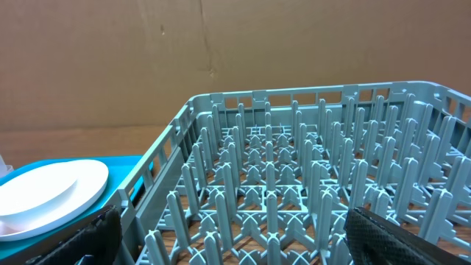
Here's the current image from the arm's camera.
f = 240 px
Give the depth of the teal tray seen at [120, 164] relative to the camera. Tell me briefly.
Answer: Roughly 47.6 centimetres.
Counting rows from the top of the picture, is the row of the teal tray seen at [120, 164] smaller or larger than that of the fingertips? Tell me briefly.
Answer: The row number is smaller for the teal tray seen at [120, 164].
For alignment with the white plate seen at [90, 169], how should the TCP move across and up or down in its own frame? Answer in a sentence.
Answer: It's 25.7 centimetres left and 16.8 centimetres down.
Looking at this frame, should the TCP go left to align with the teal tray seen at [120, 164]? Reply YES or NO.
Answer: YES
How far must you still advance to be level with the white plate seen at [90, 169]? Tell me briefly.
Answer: About 28.4 centimetres, forward only.
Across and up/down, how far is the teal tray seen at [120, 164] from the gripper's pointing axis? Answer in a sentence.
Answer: It's 22.9 centimetres left and 18.7 centimetres down.
